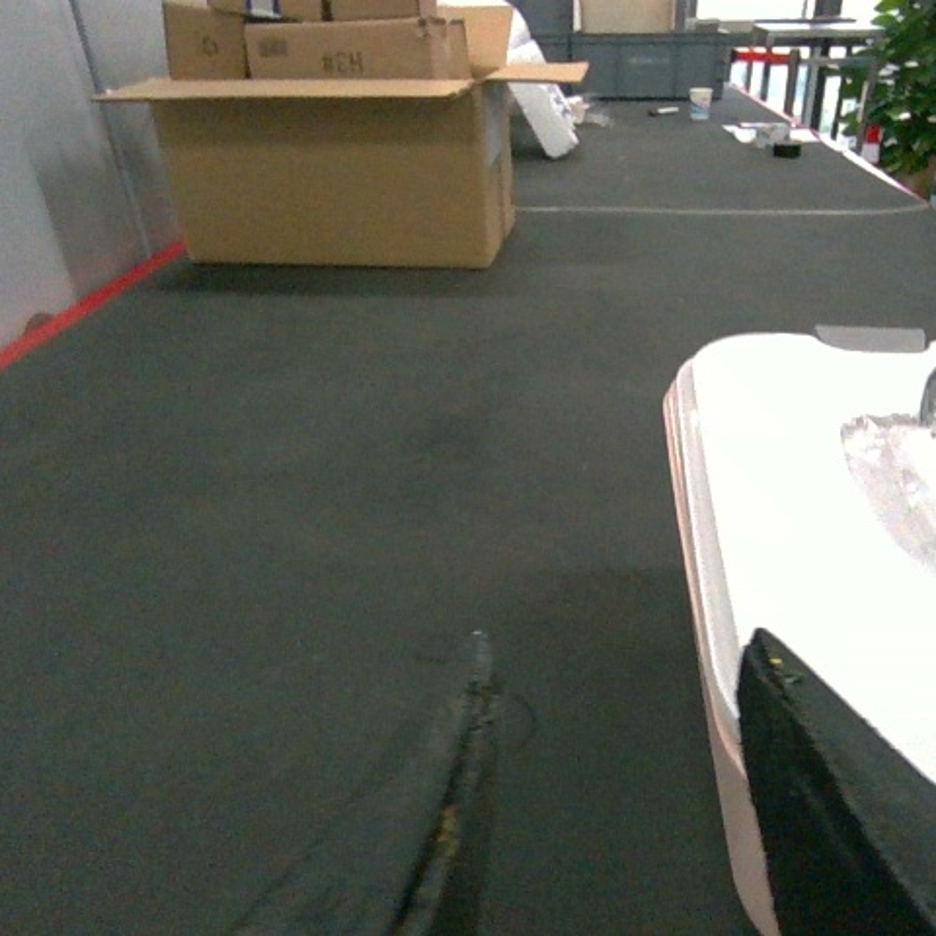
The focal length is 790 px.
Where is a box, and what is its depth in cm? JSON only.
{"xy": [369, 47], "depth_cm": 102.1}
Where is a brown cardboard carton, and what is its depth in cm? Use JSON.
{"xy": [205, 38], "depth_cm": 105.7}
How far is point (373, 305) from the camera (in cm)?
102.3
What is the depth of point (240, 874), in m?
0.369
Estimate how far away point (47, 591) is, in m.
0.546
